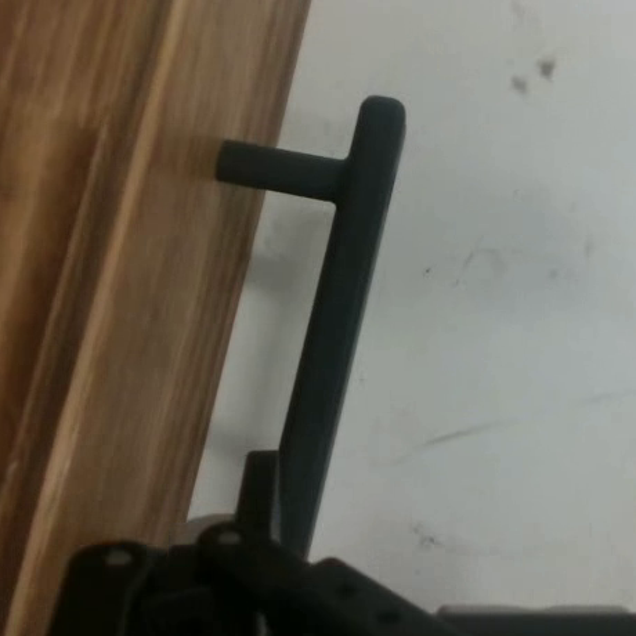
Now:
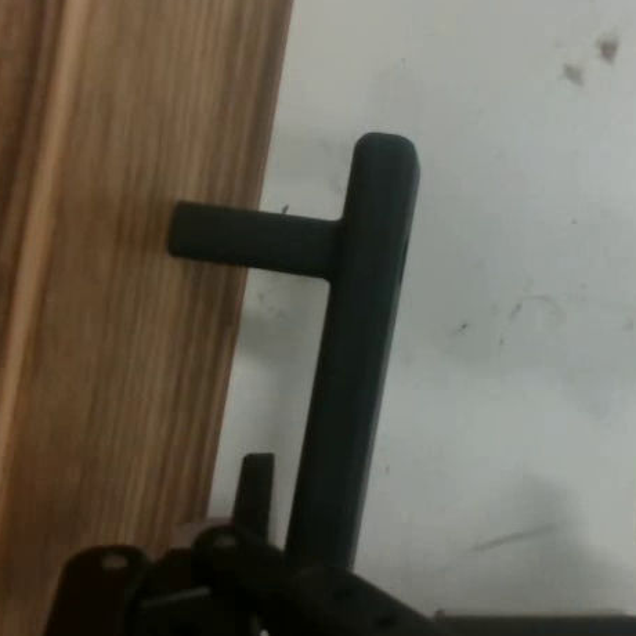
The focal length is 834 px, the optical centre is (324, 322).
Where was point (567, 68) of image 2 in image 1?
[514, 80]
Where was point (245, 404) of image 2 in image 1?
[250, 325]
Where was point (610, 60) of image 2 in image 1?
[548, 76]
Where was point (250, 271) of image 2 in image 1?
[262, 216]
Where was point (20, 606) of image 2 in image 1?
[110, 394]
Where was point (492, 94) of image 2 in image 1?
[459, 95]
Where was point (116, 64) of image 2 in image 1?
[204, 22]
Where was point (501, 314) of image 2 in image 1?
[457, 262]
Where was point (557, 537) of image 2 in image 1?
[492, 435]
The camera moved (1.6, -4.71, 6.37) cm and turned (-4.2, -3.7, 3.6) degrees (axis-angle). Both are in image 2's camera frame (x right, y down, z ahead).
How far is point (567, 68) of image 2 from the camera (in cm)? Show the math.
Same point in image 1: (514, 80)
Lens distortion: small
Without the rotation = (514, 80) rotated by (4.2, 3.7, -3.6) degrees = (559, -6)
Disparity in y = -6 − 68 = -74 px
Pixels from centre = -6 − 322 = -328 px
Depth = (focal length × move down − pixels from centre × move ahead) ÷ disparity = (834 × (-4.71) − (-328) × 6.37) ÷ (-74) = (-3928.14 − (-2089.36)) ÷ (-74) = -1838.78 ÷ (-74) = 24.8 cm
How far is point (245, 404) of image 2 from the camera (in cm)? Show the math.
Same point in image 1: (250, 325)
Lens distortion: small
Without the rotation = (250, 325) rotated by (4.2, 3.7, -3.6) degrees = (302, 267)
Disparity in y = 267 − 404 = -137 px
Pixels from centre = 267 − 322 = -55 px
Depth = (focal length × move down − pixels from centre × move ahead) ÷ disparity = (834 × (-4.71) − (-55) × 6.37) ÷ (-137) = (-3928.14 − (-350.35)) ÷ (-137) = -3577.79 ÷ (-137) = 26.1 cm
